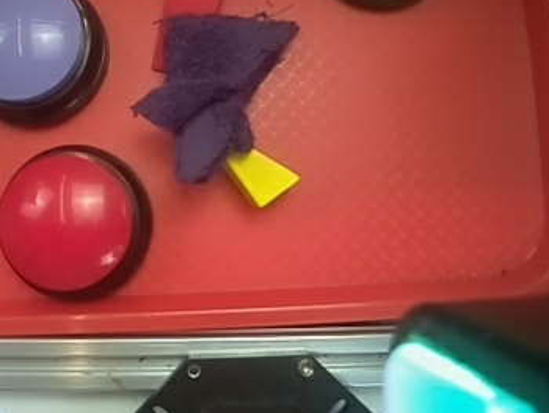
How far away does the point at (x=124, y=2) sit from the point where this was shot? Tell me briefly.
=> Looks like 29.5 centimeters.
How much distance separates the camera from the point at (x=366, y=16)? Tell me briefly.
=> I'd estimate 31.7 centimeters.
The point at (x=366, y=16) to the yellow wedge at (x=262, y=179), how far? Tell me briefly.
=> That's roughly 12.6 centimeters.
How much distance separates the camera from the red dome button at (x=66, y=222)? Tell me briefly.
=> Looks like 25.3 centimeters.
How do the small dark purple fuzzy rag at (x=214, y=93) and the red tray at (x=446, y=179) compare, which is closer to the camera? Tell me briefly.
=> It looks like the small dark purple fuzzy rag is nearer.
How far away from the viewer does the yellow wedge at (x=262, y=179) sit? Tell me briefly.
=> Somewhere near 27.1 centimeters.
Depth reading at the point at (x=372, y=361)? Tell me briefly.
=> The depth is 29.5 centimeters.
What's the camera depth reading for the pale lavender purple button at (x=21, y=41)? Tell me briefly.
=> About 25.6 centimeters from the camera.
